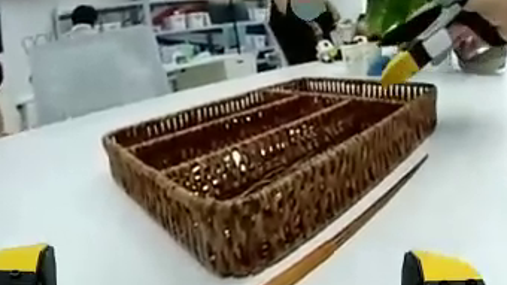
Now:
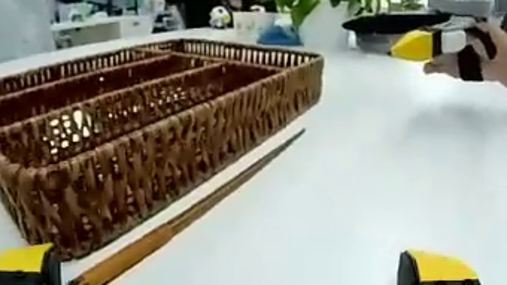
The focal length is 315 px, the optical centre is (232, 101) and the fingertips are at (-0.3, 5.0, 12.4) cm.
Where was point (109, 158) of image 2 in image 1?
[288, 189]
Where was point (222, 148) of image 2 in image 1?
[365, 176]
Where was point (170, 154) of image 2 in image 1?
[329, 183]
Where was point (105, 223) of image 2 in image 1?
[279, 243]
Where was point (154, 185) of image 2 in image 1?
[316, 210]
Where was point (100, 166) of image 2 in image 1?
[282, 195]
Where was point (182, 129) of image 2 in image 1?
[339, 161]
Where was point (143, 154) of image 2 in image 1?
[311, 184]
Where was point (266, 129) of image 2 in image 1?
[396, 157]
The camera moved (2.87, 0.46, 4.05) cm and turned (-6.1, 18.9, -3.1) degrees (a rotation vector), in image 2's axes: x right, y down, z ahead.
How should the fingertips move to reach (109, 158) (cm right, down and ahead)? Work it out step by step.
Match in image 1: (288, 189)
Lens distortion: too large to triangulate
Depth by eye: about 13.9 cm
Right of the camera: about -5.8 cm
Down from the camera: about 2.7 cm
From the fingertips = (right, down, depth) - fingertips = (-5.8, 2.7, 13.9) - (-0.3, 5.0, 12.4) = (-5.5, -2.3, 1.5) cm
Would the fingertips close on that exact spot? no
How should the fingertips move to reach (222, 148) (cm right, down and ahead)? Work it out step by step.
Match in image 1: (365, 176)
Lens distortion: too large to triangulate
Depth by eye: about 21.6 cm
Right of the camera = (x - centre x) * depth / focal length = (222 - 232) * 21.6 / 315 = -0.7 cm
Down from the camera = (y - centre y) * depth / focal length = (148 - 101) * 21.6 / 315 = 3.2 cm
From the fingertips = (right, down, depth) - fingertips = (-0.7, 3.2, 21.6) - (-0.3, 5.0, 12.4) = (-0.4, -1.8, 9.2) cm
Would the fingertips close on that exact spot? no
